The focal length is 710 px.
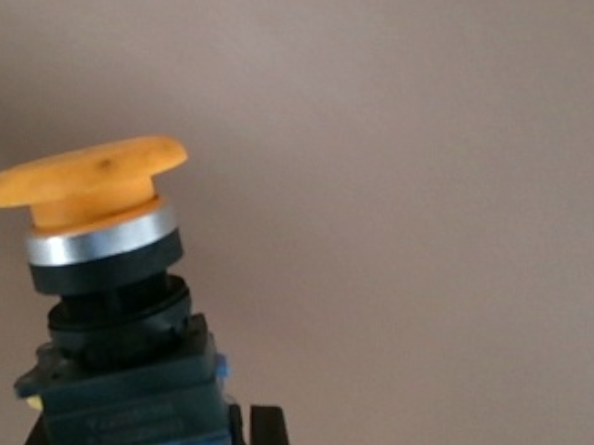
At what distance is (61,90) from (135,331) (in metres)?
0.25

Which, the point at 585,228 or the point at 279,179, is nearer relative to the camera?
the point at 279,179

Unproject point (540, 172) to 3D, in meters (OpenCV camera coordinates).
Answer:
(0.133, -0.028, 0.406)

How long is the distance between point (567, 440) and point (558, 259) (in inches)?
4.55

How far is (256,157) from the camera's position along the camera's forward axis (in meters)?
0.37

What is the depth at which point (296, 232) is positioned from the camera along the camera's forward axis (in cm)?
38.6

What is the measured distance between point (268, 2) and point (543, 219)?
0.20m

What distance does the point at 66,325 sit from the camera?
13.3cm

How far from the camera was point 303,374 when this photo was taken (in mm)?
407

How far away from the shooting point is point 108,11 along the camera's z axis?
339 mm

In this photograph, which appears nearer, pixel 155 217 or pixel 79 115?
pixel 155 217

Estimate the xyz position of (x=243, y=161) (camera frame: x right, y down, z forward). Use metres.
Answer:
(-0.029, -0.032, 0.371)

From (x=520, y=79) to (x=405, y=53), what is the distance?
66 mm

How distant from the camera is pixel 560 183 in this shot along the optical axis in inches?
16.15

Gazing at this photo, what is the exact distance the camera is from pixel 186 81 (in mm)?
355

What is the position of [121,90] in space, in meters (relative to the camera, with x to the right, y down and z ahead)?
(-0.089, -0.067, 0.349)

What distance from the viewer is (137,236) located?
0.13 meters

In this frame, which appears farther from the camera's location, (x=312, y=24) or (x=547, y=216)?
(x=547, y=216)

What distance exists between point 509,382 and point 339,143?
0.583 feet

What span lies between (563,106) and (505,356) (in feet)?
0.48

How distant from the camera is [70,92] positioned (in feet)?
1.13

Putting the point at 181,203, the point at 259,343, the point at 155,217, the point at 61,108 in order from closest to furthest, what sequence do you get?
1. the point at 155,217
2. the point at 61,108
3. the point at 181,203
4. the point at 259,343

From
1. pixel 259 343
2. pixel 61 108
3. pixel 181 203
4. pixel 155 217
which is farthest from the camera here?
pixel 259 343
